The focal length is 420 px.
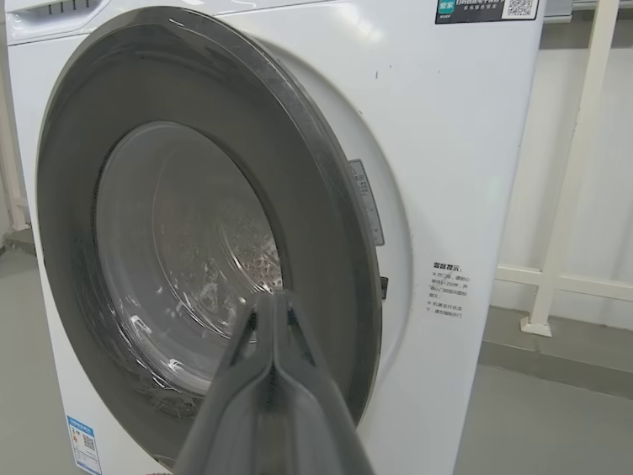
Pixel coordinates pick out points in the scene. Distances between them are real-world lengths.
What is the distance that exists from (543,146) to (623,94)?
0.717 feet

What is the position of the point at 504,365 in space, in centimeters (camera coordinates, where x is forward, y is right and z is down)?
(118.1, 50.8, 35.4)

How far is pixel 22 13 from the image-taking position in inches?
19.50

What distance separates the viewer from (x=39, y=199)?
1.622 feet

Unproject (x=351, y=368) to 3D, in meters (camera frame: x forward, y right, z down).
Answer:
(0.315, 0.025, 0.100)

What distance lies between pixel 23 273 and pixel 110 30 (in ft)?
5.722

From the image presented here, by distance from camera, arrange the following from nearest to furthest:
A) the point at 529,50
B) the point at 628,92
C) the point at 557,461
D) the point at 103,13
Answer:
1. the point at 529,50
2. the point at 103,13
3. the point at 557,461
4. the point at 628,92

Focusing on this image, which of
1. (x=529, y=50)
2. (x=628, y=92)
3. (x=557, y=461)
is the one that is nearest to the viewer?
(x=529, y=50)

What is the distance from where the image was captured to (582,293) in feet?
4.347

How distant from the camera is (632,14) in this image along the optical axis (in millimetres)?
1155

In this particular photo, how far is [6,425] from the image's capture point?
792mm

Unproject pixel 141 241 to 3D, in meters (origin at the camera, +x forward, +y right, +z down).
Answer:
(0.526, -0.234, 0.004)

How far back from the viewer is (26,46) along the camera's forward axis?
499 millimetres

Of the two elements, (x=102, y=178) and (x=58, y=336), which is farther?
(x=58, y=336)

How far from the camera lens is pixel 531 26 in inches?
12.56

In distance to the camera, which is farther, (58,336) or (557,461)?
(557,461)

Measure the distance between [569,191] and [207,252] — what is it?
1023 mm

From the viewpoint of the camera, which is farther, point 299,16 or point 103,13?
point 103,13

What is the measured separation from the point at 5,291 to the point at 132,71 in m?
1.587

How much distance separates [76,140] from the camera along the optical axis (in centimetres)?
45.3

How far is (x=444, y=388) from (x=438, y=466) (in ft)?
0.290

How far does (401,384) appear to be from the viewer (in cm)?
40.8

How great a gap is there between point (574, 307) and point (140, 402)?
1.305 metres
